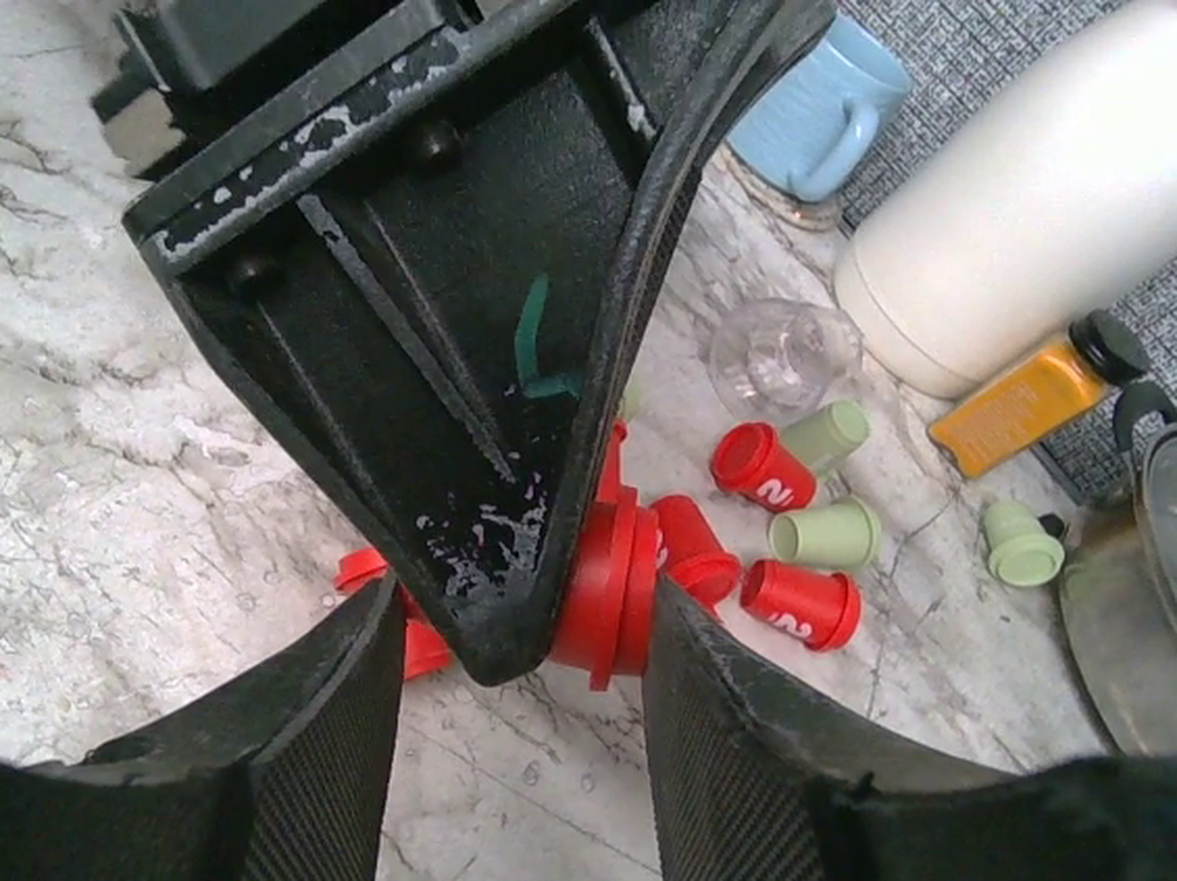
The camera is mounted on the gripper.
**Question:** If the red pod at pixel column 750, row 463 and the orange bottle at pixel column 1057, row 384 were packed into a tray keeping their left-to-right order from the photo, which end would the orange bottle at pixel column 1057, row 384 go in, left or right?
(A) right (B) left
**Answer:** (A)

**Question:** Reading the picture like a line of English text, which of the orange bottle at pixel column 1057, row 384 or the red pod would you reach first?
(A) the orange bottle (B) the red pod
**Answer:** (B)

